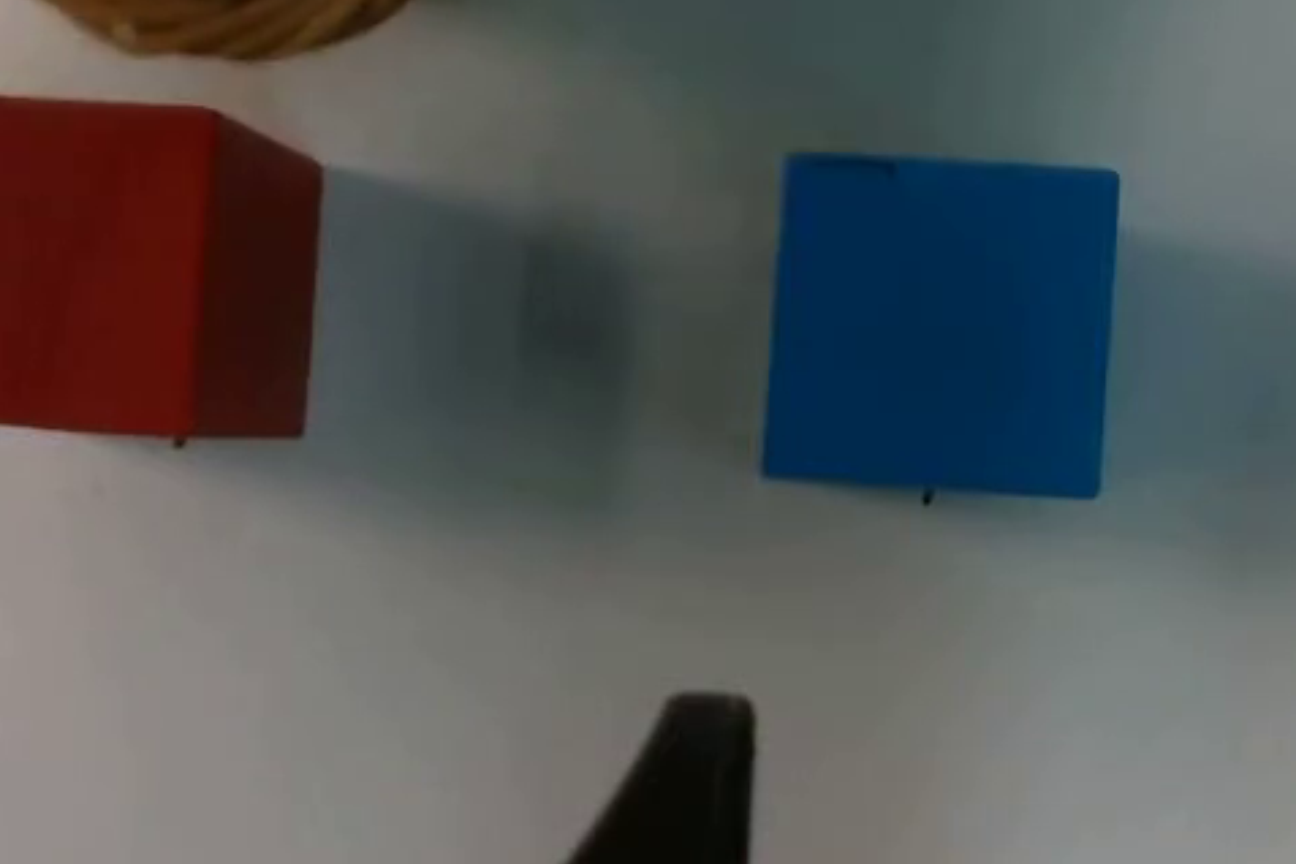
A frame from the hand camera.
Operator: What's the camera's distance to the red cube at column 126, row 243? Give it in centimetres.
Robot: 24.7cm
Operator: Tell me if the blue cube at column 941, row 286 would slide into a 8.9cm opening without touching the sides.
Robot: yes
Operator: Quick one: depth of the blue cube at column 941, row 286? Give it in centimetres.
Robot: 24.4cm
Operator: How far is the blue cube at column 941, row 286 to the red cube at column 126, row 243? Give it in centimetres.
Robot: 12.1cm
